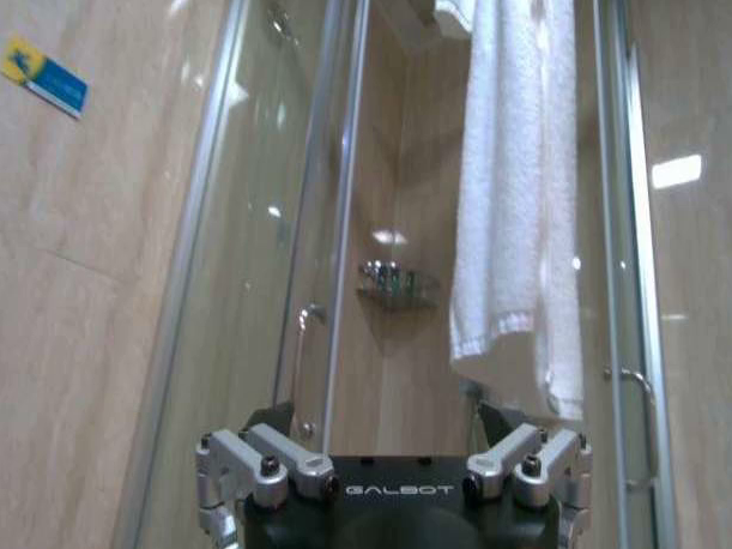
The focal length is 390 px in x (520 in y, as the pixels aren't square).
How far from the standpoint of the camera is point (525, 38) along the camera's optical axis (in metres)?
0.499

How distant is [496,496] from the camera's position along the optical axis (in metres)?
0.120

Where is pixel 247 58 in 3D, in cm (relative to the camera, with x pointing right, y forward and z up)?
(-31.1, 104.1, 42.7)

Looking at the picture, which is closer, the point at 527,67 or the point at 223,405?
the point at 527,67

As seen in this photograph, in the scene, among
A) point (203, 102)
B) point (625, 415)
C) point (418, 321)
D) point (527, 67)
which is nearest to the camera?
point (527, 67)

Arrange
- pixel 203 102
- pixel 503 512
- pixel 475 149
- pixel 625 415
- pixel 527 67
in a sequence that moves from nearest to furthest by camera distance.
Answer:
pixel 503 512 < pixel 527 67 < pixel 475 149 < pixel 625 415 < pixel 203 102

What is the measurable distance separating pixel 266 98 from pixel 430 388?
2.969 ft

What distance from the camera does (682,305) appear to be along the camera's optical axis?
3.346 feet

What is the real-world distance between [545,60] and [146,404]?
862mm

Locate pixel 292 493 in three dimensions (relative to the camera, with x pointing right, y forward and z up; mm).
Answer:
(-24, 127, -54)

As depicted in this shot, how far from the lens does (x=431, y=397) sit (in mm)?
1404

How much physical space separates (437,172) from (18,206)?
1286 mm

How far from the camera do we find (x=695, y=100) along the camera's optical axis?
3.687 ft

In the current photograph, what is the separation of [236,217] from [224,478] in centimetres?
84.4

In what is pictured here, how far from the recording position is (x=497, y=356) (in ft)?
1.575

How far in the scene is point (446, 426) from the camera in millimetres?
1368

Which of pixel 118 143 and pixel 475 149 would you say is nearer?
pixel 475 149

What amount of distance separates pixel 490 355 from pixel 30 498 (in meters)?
0.784

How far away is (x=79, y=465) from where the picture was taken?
28.50 inches

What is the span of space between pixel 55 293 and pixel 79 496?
0.286 meters

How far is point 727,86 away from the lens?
108.9 cm

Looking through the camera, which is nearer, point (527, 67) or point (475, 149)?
point (527, 67)

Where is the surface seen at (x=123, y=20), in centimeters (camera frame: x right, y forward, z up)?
(-51.6, 84.5, 40.6)
